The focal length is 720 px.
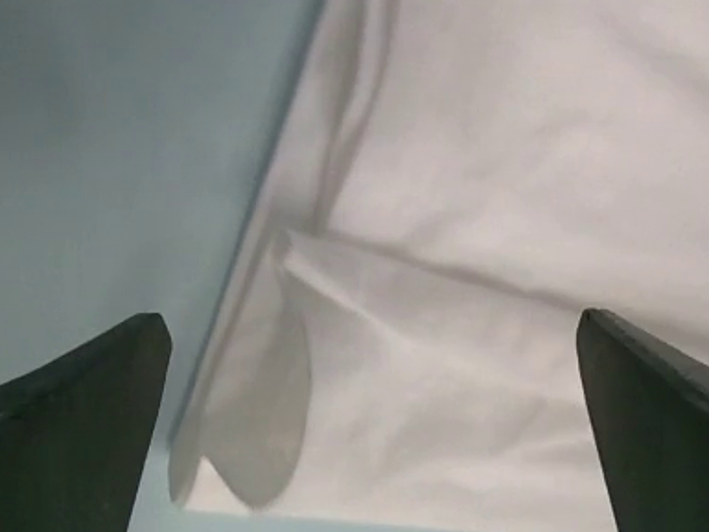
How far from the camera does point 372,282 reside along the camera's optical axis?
0.703 ft

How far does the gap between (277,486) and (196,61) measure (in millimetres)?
135

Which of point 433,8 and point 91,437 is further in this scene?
point 433,8

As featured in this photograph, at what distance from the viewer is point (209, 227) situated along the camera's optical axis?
20.3 cm

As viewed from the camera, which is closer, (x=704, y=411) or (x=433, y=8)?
(x=704, y=411)

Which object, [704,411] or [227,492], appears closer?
[704,411]

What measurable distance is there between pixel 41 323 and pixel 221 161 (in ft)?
0.226

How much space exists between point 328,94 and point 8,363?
11.8 cm

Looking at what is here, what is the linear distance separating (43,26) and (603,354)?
146mm

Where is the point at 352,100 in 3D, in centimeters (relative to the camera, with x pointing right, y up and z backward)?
(0.0, 4.4, -18.7)

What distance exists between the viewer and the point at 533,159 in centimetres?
21.0

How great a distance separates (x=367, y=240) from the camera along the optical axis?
0.684ft

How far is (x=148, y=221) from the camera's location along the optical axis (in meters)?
0.198

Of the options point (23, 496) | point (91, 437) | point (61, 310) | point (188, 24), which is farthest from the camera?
point (61, 310)

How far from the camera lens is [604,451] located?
5.29 inches

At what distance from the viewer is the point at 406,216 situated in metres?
0.208

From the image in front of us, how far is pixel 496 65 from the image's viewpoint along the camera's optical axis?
0.636ft

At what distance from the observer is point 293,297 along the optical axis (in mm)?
210

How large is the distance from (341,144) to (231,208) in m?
0.036

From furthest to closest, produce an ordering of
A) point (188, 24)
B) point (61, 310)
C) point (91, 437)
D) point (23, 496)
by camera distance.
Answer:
point (61, 310) → point (188, 24) → point (91, 437) → point (23, 496)

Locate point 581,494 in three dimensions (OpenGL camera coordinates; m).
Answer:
(0.088, -0.088, -0.277)

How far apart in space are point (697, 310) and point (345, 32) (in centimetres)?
16.1

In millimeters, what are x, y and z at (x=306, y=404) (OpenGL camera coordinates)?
(-15, -43, -227)
